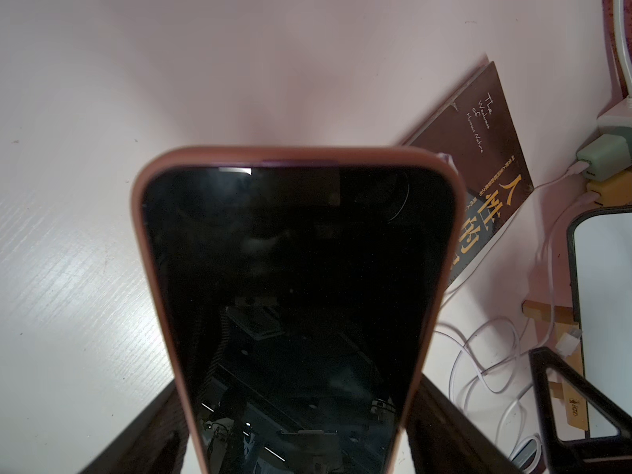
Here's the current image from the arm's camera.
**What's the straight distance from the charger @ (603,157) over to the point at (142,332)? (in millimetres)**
That's roughly 516 mm.

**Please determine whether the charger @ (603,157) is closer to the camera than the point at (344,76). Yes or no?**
No

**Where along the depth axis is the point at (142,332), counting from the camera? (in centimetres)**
Maybe 19.0 cm.

